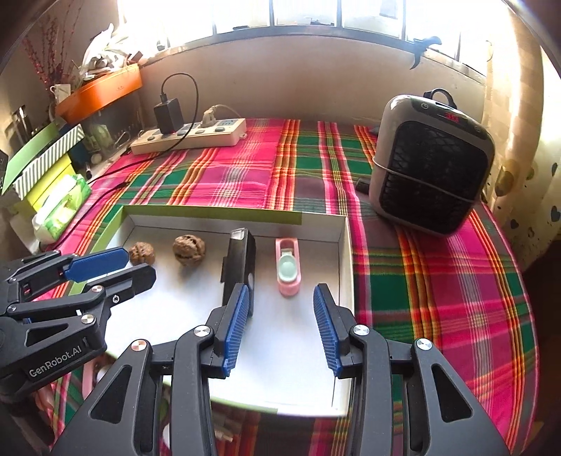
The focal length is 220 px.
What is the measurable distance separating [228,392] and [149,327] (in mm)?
86

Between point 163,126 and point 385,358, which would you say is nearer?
point 385,358

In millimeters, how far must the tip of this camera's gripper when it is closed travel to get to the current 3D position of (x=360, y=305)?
73

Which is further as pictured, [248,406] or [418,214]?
[418,214]

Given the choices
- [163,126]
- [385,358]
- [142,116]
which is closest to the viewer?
[385,358]

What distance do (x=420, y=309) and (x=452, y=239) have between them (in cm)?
11.2

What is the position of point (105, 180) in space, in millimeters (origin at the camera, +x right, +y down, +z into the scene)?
(-349, -111, 321)

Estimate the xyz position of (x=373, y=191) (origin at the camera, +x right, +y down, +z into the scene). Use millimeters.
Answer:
(97, -45, 202)

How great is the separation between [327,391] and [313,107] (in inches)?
19.30

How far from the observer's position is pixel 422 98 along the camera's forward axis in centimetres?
12.6

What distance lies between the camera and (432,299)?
6.04 inches

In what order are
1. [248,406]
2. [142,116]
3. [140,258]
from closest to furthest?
[248,406], [140,258], [142,116]

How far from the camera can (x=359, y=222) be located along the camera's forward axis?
0.216m

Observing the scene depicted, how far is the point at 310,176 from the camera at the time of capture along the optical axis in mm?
268

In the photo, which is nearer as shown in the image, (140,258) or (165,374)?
(165,374)

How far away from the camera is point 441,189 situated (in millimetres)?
149

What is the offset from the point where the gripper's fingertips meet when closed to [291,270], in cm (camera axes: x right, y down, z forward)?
(0.8, -1.1, 2.6)

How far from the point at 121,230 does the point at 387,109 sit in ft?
0.991

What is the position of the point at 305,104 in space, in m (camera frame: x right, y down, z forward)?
(0.060, -0.289, 0.411)

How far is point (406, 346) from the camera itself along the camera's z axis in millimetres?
69

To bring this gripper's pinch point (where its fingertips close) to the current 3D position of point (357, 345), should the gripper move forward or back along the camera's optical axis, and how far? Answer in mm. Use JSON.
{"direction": "back", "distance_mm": 56}

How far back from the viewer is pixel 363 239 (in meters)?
0.201

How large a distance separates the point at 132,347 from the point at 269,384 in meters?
0.100

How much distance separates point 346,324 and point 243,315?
0.051 m

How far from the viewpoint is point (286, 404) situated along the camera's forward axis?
0.113 m

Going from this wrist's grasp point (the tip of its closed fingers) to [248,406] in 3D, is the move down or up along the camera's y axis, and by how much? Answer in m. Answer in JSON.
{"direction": "down", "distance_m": 0.054}

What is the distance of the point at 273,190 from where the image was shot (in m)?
0.254
